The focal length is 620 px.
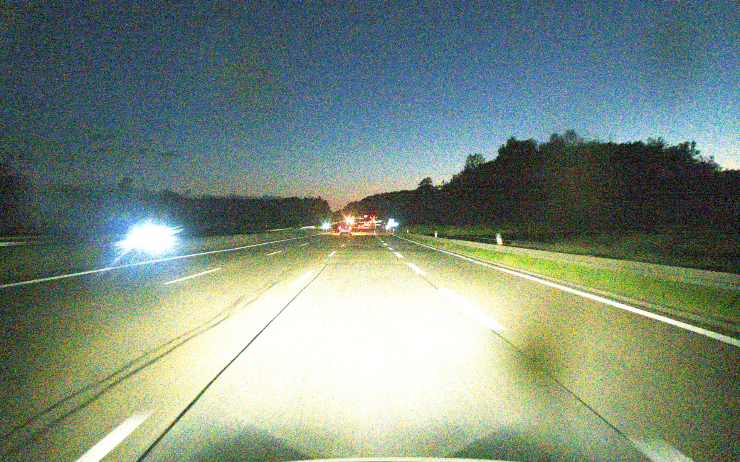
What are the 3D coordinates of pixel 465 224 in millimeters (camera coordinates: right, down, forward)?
(10280, -319, 71738)

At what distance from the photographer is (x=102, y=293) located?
578 inches

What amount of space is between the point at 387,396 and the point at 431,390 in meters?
0.48

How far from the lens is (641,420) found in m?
5.19

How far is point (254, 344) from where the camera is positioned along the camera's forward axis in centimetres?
833

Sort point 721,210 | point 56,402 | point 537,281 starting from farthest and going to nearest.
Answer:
point 721,210 > point 537,281 > point 56,402

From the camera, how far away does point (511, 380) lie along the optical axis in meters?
6.52

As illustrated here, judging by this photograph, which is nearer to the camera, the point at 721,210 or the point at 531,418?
the point at 531,418

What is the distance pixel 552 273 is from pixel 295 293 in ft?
32.6

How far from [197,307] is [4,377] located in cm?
573

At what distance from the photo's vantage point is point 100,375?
654 centimetres

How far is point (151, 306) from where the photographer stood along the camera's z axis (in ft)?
40.8

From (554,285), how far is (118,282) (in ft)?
40.5

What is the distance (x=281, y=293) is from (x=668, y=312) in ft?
27.9

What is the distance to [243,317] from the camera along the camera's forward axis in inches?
432

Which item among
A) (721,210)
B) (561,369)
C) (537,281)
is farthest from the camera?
(721,210)

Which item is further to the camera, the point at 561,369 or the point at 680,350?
the point at 680,350

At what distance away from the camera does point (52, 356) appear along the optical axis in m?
7.55

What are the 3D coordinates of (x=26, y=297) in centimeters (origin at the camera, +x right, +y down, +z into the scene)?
(-764, 148, 1363)

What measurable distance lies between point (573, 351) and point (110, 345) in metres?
6.06

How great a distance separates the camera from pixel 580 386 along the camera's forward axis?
6338mm

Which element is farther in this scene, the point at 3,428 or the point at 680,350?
the point at 680,350

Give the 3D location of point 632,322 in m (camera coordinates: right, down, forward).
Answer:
(4.49, 1.58, 10.89)
